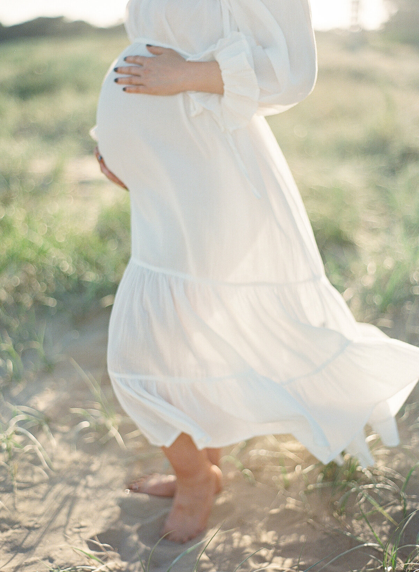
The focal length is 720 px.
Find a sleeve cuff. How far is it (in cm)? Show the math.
Pixel: (233, 83)
Edge pixels: (229, 130), (232, 32)
Size in the image = sqrt((232 - 229)^2 + (130 - 32)^2) = 98 px
Actual size ≈ 24.0 cm
Distance from the camera = focal length * actual size / size in the image = 720 * 24.0 / 98 = 176.3 cm
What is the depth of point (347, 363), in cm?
199.0
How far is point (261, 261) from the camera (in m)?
1.945
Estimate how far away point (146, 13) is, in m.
1.834
